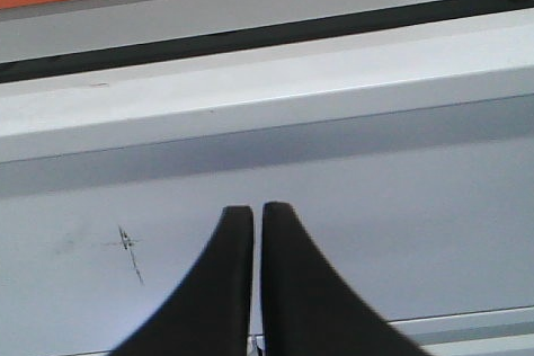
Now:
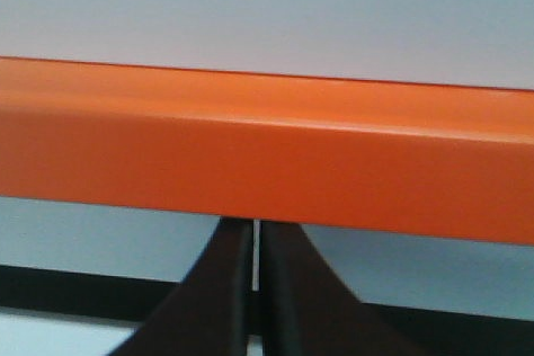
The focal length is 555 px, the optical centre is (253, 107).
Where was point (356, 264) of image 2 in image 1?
[228, 5]
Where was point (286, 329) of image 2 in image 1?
on the gripper
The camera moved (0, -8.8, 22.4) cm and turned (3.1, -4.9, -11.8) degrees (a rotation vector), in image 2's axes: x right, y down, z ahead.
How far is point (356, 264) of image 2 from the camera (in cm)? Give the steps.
Match in image 1: (228, 5)
Lens distortion: small
Without the rotation = (228, 5) rotated by (-3.1, 4.9, 11.8) degrees = (293, 37)
Disparity in y = 37 - 264 = -227 px
Pixels from centre = 37 - 107 = -70 px
Depth = (focal length * move down - pixels from centre * move ahead) / disparity = (555 * (-8.8) - (-70) * 22.4) / (-227) = (-4884 - (-1568)) / (-227) = -3316 / (-227) = 14.6 cm
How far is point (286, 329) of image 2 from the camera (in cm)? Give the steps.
Match in image 1: it moves with the camera, so can't triangulate
Depth ≈ 8.3 cm
